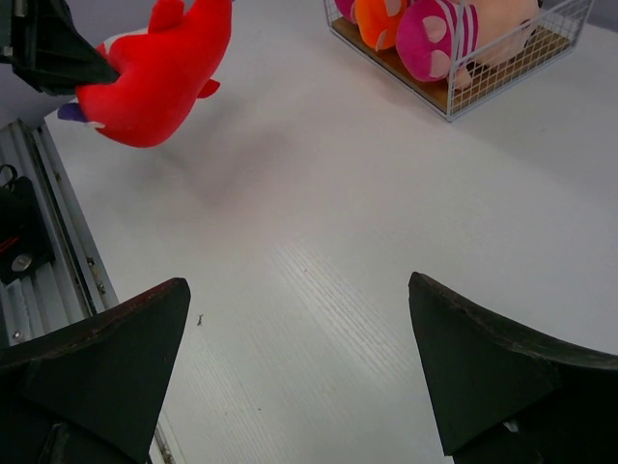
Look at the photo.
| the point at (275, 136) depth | 52.9cm |
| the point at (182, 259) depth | 45.3cm |
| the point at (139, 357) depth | 10.7cm |
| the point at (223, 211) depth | 47.8cm |
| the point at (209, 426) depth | 34.5cm |
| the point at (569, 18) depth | 47.8cm |
